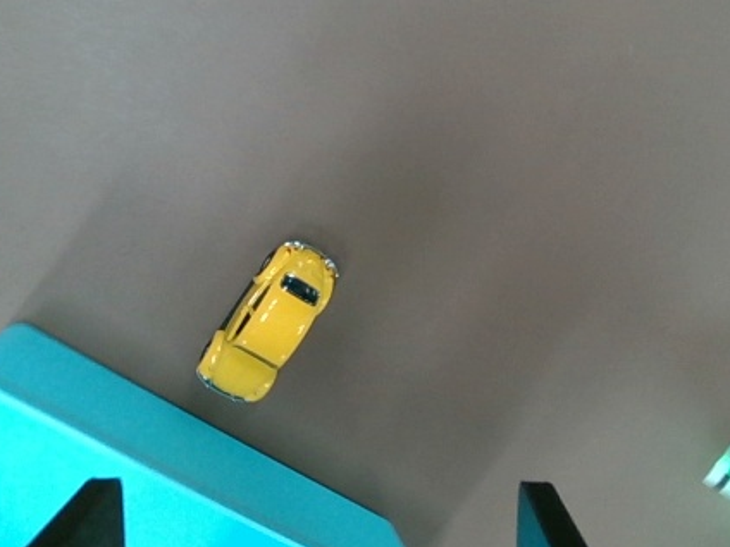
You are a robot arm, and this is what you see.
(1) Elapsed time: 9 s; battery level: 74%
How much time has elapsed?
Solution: The elapsed time is 9 s.
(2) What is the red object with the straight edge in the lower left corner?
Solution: The object in the lower left corner is turquoise blue, not red.
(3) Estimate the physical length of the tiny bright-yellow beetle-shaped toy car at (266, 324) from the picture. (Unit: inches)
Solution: 3.9
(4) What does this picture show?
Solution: A small yellow toy car sits on a plain grey-brown surface near a bright turquoise object, with dark gripper tips at the bottom edge and a bit of something pale green at the right.
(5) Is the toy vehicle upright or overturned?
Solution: Upright, roof facing up
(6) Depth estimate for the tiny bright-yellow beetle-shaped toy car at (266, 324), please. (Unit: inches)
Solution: 14.9
